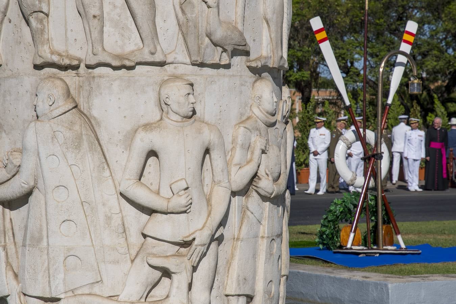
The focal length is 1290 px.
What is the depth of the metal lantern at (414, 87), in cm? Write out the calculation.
Edges: (415, 78), (415, 94)
Real span ~ 20.0 cm
Span in pixels = 94 - 78 = 16 px
Distance = focal length * real span / span in pixels = 1290 * 20.0 / 16 = 1612.5 cm
